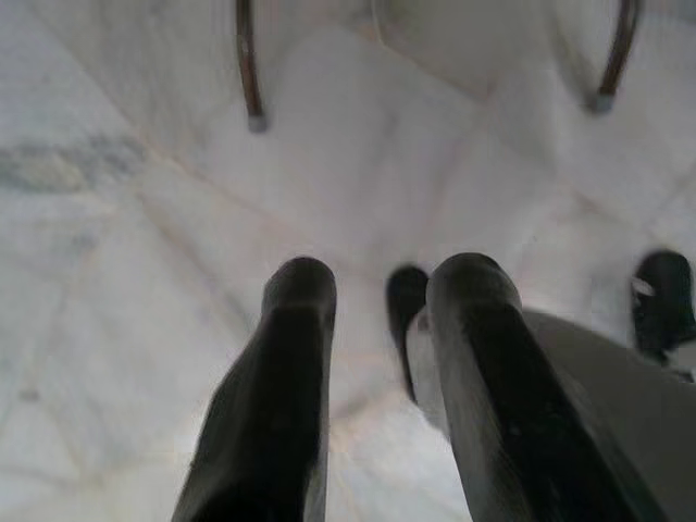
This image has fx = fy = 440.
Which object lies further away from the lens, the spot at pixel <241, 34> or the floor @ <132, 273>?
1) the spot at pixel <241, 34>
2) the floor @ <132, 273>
2) the floor @ <132, 273>
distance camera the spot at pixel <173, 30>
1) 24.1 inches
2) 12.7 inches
1) 24.1 inches
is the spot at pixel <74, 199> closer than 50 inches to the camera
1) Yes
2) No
1) Yes
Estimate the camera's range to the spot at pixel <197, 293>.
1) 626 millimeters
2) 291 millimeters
1) 626 millimeters
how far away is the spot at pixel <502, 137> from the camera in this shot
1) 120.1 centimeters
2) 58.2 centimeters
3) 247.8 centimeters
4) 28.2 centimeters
2) 58.2 centimeters
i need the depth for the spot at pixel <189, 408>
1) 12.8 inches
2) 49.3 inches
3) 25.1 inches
3) 25.1 inches
